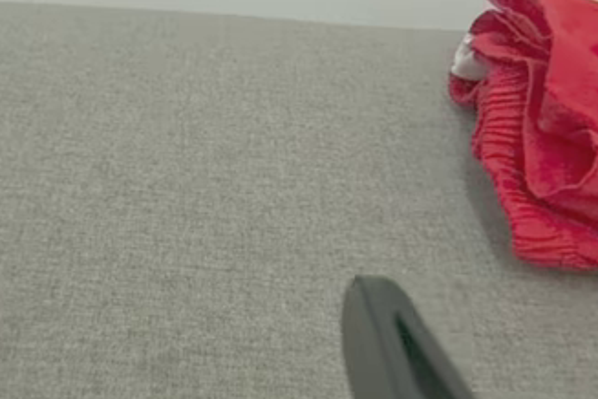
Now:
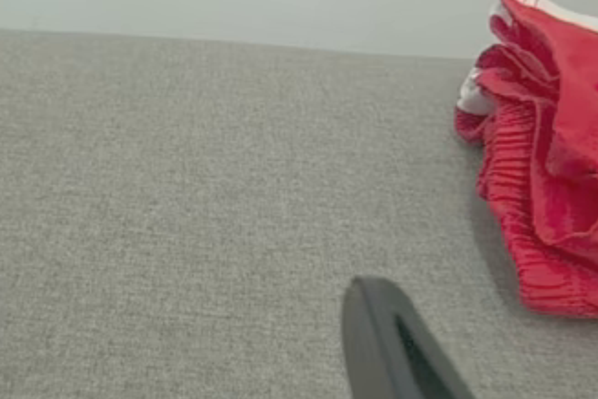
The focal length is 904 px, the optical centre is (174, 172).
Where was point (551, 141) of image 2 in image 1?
[543, 98]
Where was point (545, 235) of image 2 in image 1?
[537, 189]
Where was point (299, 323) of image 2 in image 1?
[297, 275]
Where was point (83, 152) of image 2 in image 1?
[84, 116]
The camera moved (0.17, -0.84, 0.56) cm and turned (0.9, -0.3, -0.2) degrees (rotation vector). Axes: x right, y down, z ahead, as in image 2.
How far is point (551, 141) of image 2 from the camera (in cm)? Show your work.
Match in image 1: (543, 98)
Lens distortion: small
Without the rotation = (543, 98) rotated by (-0.9, 0.3, 0.2) degrees = (548, 113)
Shift in y = 113 - 141 = -28 px
Pixels from centre = 113 - 172 = -59 px
Depth = (focal length × move down - pixels from centre × move ahead) / shift = (904 × (-0.84) - (-59) × 0.56) / (-28) = (-759.36 - (-33.04)) / (-28) = -726.32 / (-28) = 25.9 cm
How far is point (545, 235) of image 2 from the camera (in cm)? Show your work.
Match in image 1: (537, 189)
Lens distortion: small
Without the rotation = (537, 189) rotated by (-0.9, 0.3, 0.2) degrees = (543, 205)
Shift in y = 205 - 235 = -30 px
Pixels from centre = 205 - 172 = 33 px
Depth = (focal length × move down - pixels from centre × move ahead) / shift = (904 × (-0.84) - 33 × 0.56) / (-30) = (-759.36 - 18.48) / (-30) = -777.84 / (-30) = 25.9 cm
